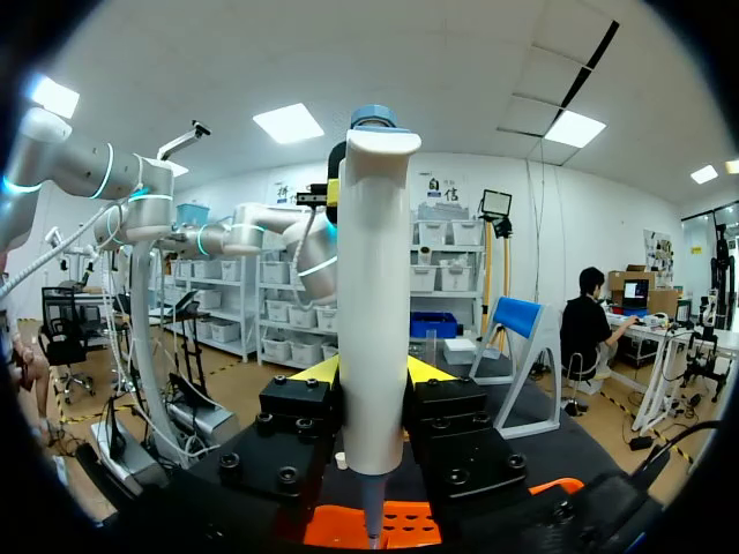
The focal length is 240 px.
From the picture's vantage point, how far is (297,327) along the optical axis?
2.332 meters

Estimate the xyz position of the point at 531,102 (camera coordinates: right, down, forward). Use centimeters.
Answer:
(140.7, -149.7, 144.4)

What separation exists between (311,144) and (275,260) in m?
1.522

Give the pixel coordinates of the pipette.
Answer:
[377,287]

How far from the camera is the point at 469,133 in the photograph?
86.81 inches

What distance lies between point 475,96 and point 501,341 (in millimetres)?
2277

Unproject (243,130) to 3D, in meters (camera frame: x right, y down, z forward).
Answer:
(-1.484, -1.567, 2.138)

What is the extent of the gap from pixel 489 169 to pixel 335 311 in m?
2.437

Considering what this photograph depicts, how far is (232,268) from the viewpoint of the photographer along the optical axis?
2.523m

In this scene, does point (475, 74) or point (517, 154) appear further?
point (517, 154)

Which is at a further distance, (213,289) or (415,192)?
(213,289)

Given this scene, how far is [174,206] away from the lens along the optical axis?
3.631m

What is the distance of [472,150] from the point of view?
256.5 centimetres

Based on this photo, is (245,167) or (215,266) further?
(245,167)

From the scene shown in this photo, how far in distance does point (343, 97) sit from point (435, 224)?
57.71 inches

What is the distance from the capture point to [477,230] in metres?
2.084

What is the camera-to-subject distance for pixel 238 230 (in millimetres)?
727

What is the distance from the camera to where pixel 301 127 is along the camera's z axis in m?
2.193
